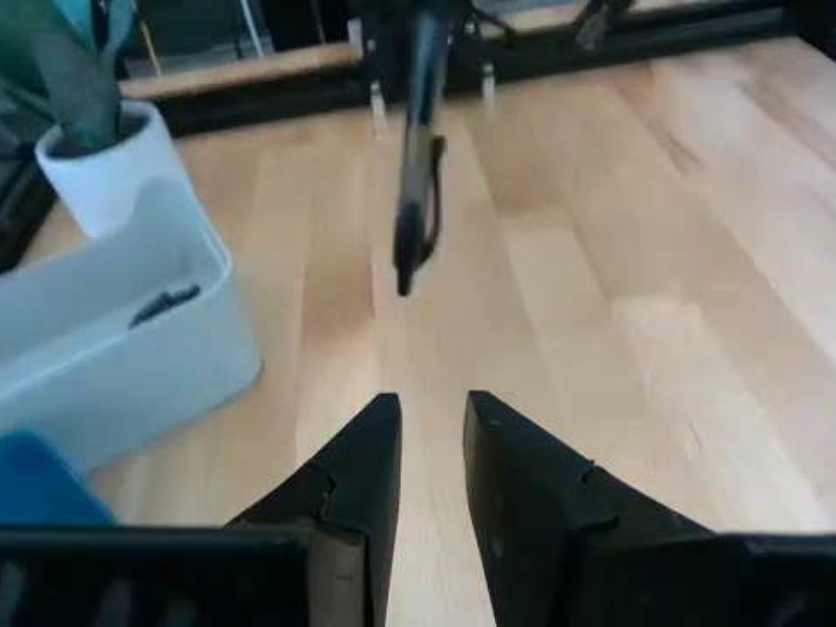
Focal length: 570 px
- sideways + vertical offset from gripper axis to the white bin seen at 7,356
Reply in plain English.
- Move 26.1 centimetres left and 9.5 centimetres down.
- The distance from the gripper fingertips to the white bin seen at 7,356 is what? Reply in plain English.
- Estimated at 37.0 centimetres.
